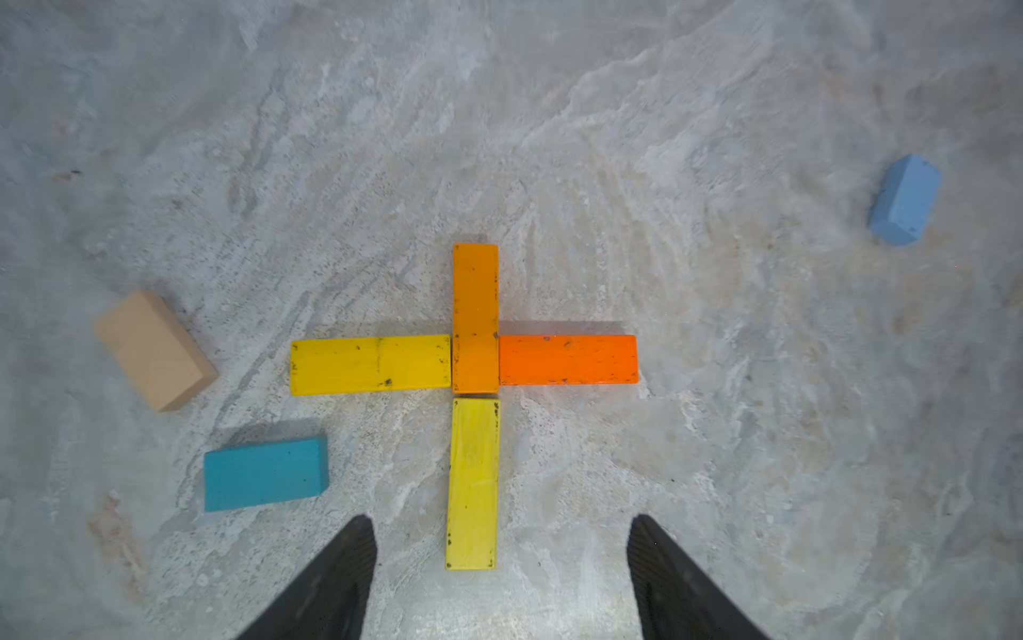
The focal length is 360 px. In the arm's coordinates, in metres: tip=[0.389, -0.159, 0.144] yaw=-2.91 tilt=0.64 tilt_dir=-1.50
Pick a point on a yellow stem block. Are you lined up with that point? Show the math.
Yellow stem block: at (471, 481)
Spot straight below the gripper: (482, 450)
Gap right in the image ~ -0.006 m
Gap up in the image ~ -0.016 m
Image right, in the arm's axes = (cos(yaw), sin(yaw)) = (cos(-2.91), sin(-2.91)) = (-0.973, -0.230)
Image up, in the arm's axes = (-sin(yaw), cos(yaw)) = (0.230, -0.973)
Move = gap right * image right + gap up * image up = -0.006 * (-0.973, -0.230) + (-0.016) * (0.230, -0.973) = (0.002, 0.017) m
New position = tip + move = (0.389, -0.159) + (0.002, 0.017) = (0.391, -0.142) m
Length of the move = sqrt(0.002**2 + 0.017**2) = 0.017 m
Lined up (within 0.02 m)? 0.017 < 0.02, so yes
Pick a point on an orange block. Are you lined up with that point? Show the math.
Orange block: at (569, 359)
Spot straight below the gripper: (482, 450)
Gap right in the image ~ 0.053 m
Gap up in the image ~ 0.049 m
Image right, in the arm's axes = (cos(yaw), sin(yaw)) = (cos(-2.91), sin(-2.91)) = (-0.973, -0.230)
Image up, in the arm's axes = (-sin(yaw), cos(yaw)) = (0.230, -0.973)
Move = gap right * image right + gap up * image up = 0.053 * (-0.973, -0.230) + 0.049 * (0.230, -0.973) = (-0.040, -0.060) m
New position = tip + move = (0.389, -0.159) + (-0.040, -0.060) = (0.349, -0.219) m
Length of the move = sqrt((-0.040)**2 + (-0.060)**2) = 0.072 m
Lined up (within 0.02 m)? 0.072 >= 0.02, so no
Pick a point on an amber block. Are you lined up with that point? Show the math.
Amber block: at (475, 318)
Spot straight below the gripper: (482, 450)
Gap right in the image ~ -0.006 m
Gap up in the image ~ 0.072 m
Image right, in the arm's axes = (cos(yaw), sin(yaw)) = (cos(-2.91), sin(-2.91)) = (-0.973, -0.230)
Image up, in the arm's axes = (-sin(yaw), cos(yaw)) = (0.230, -0.973)
Move = gap right * image right + gap up * image up = -0.006 * (-0.973, -0.230) + 0.072 * (0.230, -0.973) = (0.022, -0.069) m
New position = tip + move = (0.389, -0.159) + (0.022, -0.069) = (0.411, -0.228) m
Length of the move = sqrt(0.022**2 + (-0.069)**2) = 0.072 m
Lined up (within 0.02 m)? 0.072 >= 0.02, so no
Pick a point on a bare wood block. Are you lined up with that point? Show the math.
Bare wood block: at (154, 349)
Spot straight below the gripper: (482, 450)
Gap right in the image ~ -0.179 m
Gap up in the image ~ 0.053 m
Image right, in the arm's axes = (cos(yaw), sin(yaw)) = (cos(-2.91), sin(-2.91)) = (-0.973, -0.230)
Image up, in the arm's axes = (-sin(yaw), cos(yaw)) = (0.230, -0.973)
Move = gap right * image right + gap up * image up = -0.179 * (-0.973, -0.230) + 0.053 * (0.230, -0.973) = (0.186, -0.010) m
New position = tip + move = (0.389, -0.159) + (0.186, -0.010) = (0.575, -0.169) m
Length of the move = sqrt(0.186**2 + (-0.010)**2) = 0.186 m
Lined up (within 0.02 m)? 0.186 >= 0.02, so no
